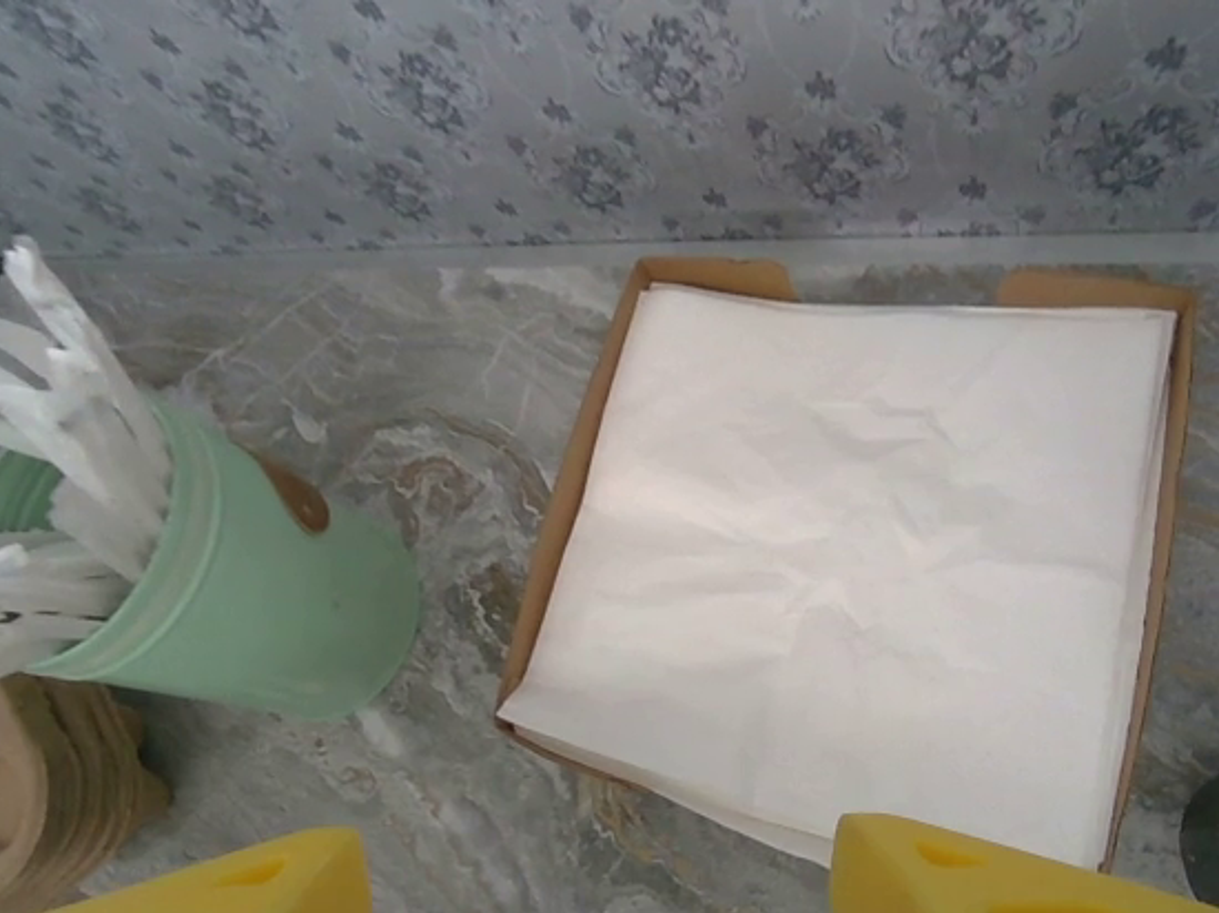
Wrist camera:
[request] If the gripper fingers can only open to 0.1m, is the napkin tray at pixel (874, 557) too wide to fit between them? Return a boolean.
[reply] True
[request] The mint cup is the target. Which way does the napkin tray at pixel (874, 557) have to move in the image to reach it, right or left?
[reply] Left
